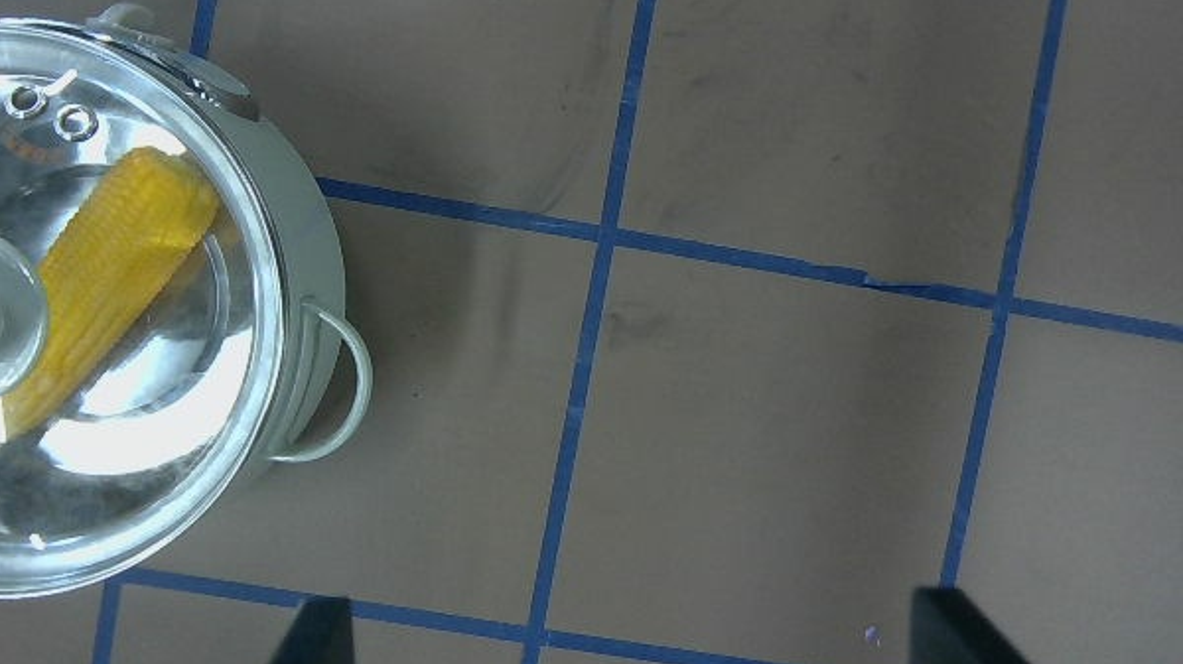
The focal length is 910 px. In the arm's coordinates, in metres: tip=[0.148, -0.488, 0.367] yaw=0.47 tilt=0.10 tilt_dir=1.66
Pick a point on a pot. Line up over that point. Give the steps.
Pot: pixel (139, 332)
Where the gripper would land: (556, 374)
Gap right in the image ~ -0.202 m
Gap up in the image ~ 0.033 m
Image right, in the arm's axes = (cos(yaw), sin(yaw)) = (cos(0.47), sin(0.47)) = (0.892, 0.453)
Image up, in the arm's axes = (-sin(yaw), cos(yaw)) = (-0.453, 0.892)
Move = gap right * image right + gap up * image up = -0.202 * (0.892, 0.453) + 0.033 * (-0.453, 0.892) = (-0.195, -0.062) m
Target = tip + move = (0.148, -0.488) + (-0.195, -0.062) = (-0.047, -0.550) m
Length of the move = sqrt((-0.195)**2 + (-0.062)**2) = 0.205 m
Lined up already (within 0.02 m)? 0.205 >= 0.02, so no
